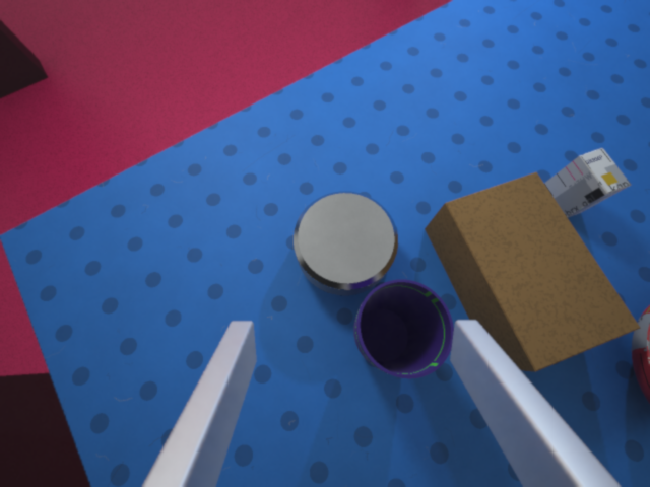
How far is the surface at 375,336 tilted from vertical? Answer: 90 deg.
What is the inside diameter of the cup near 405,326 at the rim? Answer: 52 mm.
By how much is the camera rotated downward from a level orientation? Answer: 71 deg.
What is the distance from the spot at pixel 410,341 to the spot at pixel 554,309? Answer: 99 mm.
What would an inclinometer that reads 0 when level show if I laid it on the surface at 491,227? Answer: 0 deg.
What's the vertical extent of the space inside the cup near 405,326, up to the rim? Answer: 78 mm.
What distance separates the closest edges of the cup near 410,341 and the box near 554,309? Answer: 48 mm.
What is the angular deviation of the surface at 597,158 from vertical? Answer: 90 deg.
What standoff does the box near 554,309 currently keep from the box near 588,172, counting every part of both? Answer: 42 mm.
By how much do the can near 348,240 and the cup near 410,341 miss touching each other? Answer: 13 mm.
